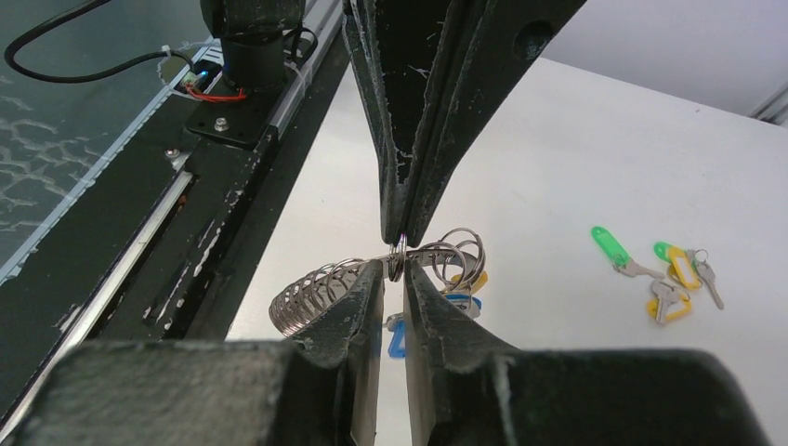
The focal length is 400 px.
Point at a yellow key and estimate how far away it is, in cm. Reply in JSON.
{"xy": [685, 271], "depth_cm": 40.3}
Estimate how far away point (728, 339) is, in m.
0.374
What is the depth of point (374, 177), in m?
0.408
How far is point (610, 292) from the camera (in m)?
0.381
